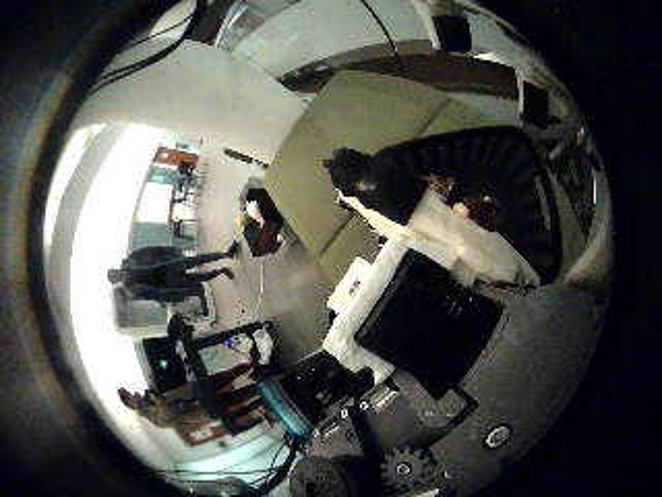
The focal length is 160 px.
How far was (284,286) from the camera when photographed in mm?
1396

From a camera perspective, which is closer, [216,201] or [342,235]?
[342,235]

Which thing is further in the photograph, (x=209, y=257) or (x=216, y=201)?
(x=216, y=201)

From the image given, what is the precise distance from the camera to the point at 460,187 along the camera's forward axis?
0.300 m

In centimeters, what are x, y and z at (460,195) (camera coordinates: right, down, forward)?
(33.1, -12.3, 30.2)

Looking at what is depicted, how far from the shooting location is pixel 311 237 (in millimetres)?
588

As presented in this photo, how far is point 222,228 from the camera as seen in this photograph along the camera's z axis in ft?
8.382

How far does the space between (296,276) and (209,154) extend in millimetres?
6489

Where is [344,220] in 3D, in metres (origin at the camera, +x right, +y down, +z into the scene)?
(0.054, -0.080, 0.505)

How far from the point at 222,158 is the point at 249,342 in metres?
4.335

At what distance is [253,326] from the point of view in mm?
1283

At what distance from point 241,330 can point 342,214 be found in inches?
53.97

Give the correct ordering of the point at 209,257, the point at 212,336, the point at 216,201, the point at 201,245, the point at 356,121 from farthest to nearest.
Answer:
the point at 201,245 → the point at 216,201 → the point at 209,257 → the point at 212,336 → the point at 356,121

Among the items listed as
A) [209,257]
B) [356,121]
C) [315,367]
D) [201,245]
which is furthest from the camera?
[201,245]

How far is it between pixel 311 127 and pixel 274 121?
0.388m

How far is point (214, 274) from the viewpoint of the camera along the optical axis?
2038mm

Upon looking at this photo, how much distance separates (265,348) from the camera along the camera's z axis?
111.9 cm

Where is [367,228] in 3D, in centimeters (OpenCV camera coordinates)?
(11.9, -4.8, 46.0)

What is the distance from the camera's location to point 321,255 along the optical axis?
22.11 inches

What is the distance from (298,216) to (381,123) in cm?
47.0

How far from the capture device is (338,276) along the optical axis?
0.518 m

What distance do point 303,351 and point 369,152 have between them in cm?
156.3

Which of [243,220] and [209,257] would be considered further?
[209,257]
